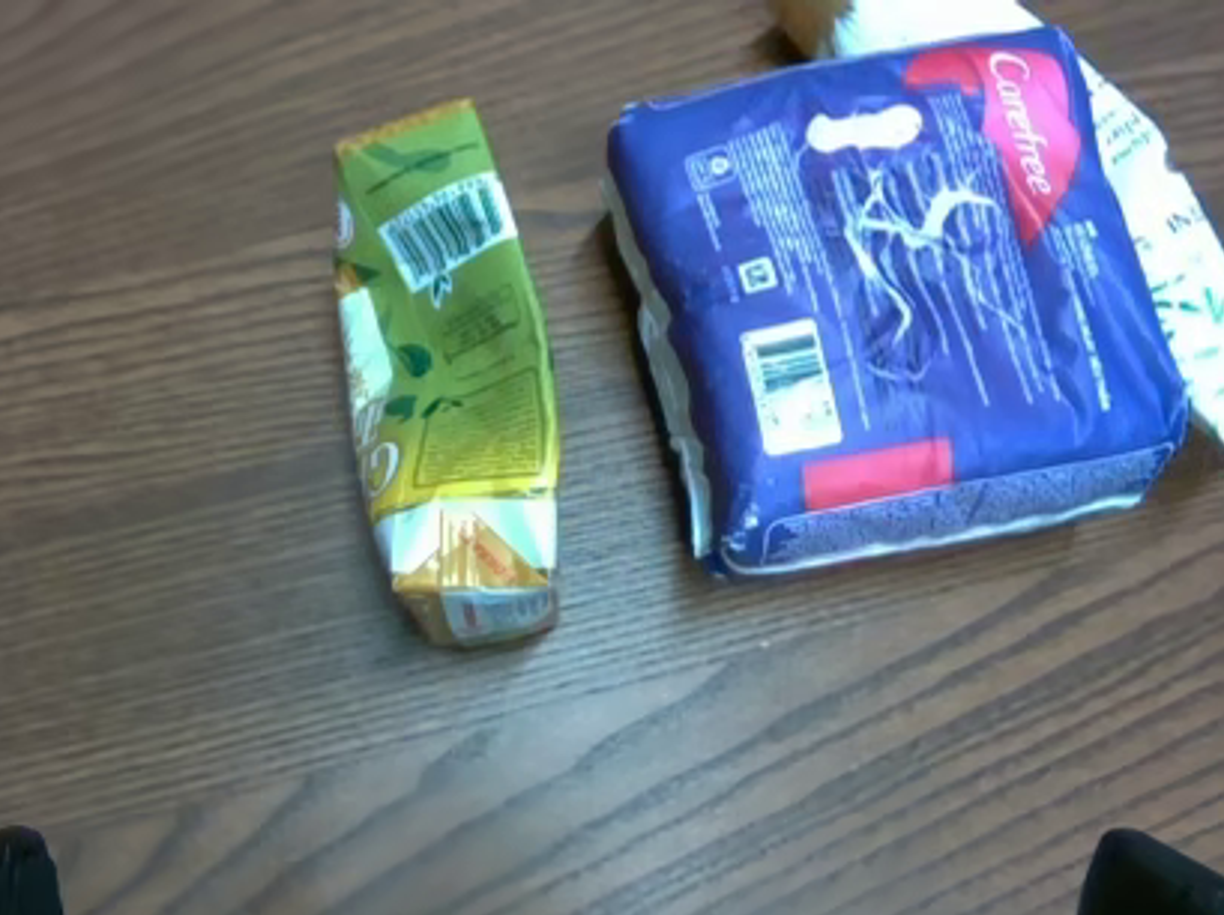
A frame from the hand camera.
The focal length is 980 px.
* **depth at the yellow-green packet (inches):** 10.0
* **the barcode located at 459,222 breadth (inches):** 0.7
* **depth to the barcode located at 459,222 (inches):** 9.6
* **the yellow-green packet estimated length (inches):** 5.3
